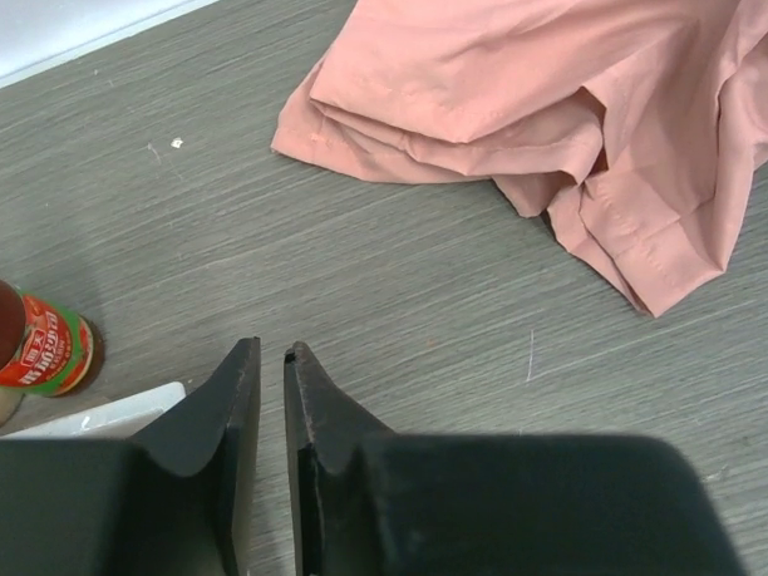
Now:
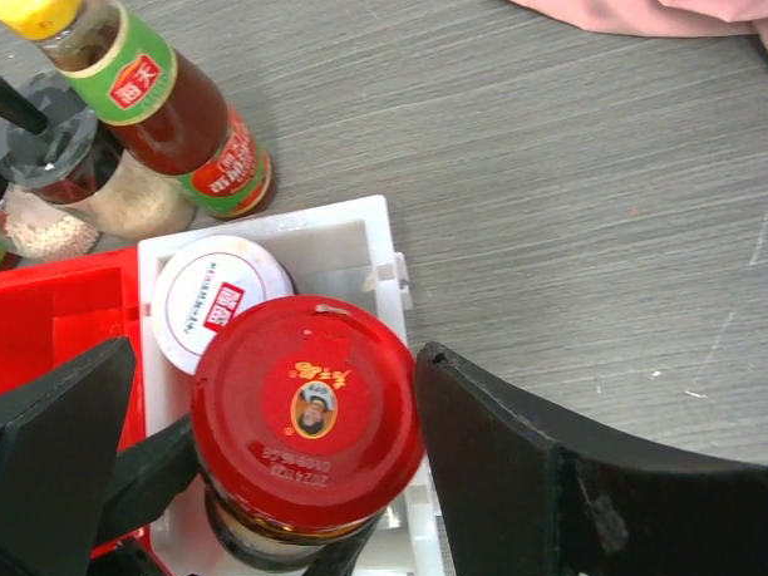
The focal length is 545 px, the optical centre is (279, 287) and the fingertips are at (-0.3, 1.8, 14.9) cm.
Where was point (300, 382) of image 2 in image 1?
out of view
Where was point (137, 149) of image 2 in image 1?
out of view
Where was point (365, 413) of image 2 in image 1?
out of view
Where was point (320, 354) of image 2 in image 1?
out of view
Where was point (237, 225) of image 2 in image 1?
[43, 427]
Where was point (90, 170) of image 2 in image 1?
out of view
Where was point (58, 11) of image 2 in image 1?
out of view
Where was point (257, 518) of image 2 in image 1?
out of view
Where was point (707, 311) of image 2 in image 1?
[500, 429]
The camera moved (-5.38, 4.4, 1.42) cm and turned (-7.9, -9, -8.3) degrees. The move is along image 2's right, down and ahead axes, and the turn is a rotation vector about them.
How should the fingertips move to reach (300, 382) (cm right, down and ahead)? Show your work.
Match in image 1: out of view, so can't triangulate
Depth by eye ≈ 14.6 cm
Right of the camera = (x - centre x) × depth / focal length = (300 - 279) × 14.6 / 545 = 0.6 cm
Down from the camera = (y - centre y) × depth / focal length = (382 - 287) × 14.6 / 545 = 2.5 cm
From the fingertips = (right, down, depth) - fingertips = (0.6, 2.5, 14.6) - (-0.3, 1.8, 14.9) = (0.9, 0.7, -0.3) cm
Between the fingers? yes
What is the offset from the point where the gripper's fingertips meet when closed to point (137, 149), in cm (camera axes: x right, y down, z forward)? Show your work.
Match in image 1: out of view, so can't triangulate
Depth by eye ≈ 24.2 cm
Right of the camera = (x - centre x) × depth / focal length = (137 - 279) × 24.2 / 545 = -6.3 cm
Down from the camera = (y - centre y) × depth / focal length = (149 - 287) × 24.2 / 545 = -6.1 cm
From the fingertips = (right, down, depth) - fingertips = (-6.3, -6.1, 24.2) - (-0.3, 1.8, 14.9) = (-6.0, -7.9, 9.3) cm
Between the fingers? no
